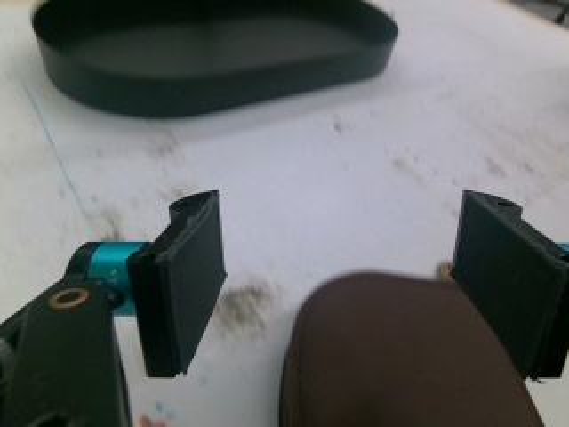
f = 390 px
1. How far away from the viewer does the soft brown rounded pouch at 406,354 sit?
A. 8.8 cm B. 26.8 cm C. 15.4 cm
C.
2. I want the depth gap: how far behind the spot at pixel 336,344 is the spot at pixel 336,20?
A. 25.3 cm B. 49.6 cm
A.
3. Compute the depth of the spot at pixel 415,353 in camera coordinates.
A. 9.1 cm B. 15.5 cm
B.
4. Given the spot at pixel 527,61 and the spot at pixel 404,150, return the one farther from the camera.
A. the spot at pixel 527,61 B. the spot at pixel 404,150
A.
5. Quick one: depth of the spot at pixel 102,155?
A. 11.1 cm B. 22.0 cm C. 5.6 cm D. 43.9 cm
B.
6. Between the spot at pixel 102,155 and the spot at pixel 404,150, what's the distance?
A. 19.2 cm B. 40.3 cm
A.
